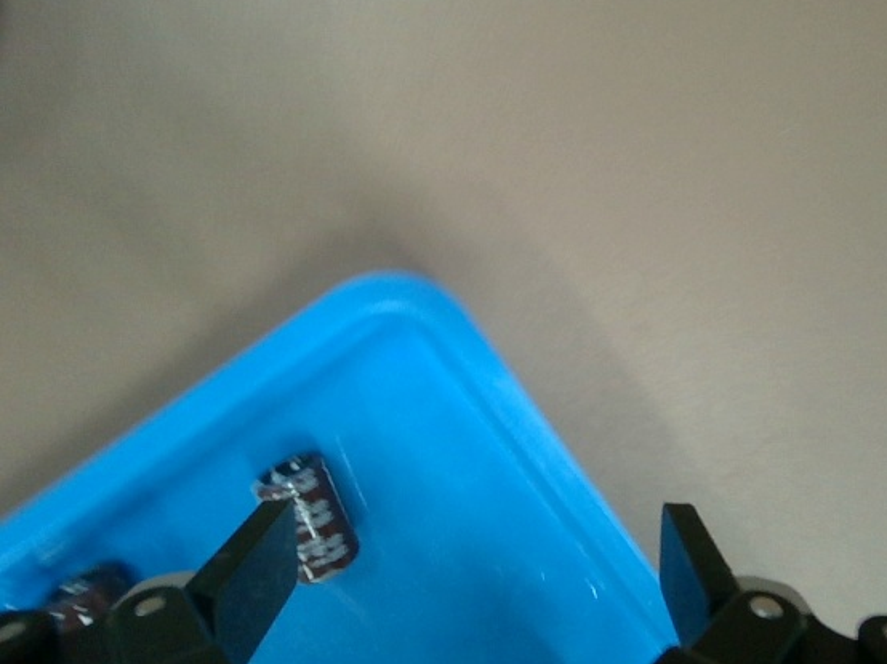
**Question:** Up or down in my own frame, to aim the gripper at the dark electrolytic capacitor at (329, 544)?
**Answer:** Down.

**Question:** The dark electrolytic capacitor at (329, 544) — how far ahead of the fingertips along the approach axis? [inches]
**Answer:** ~3.3 inches.

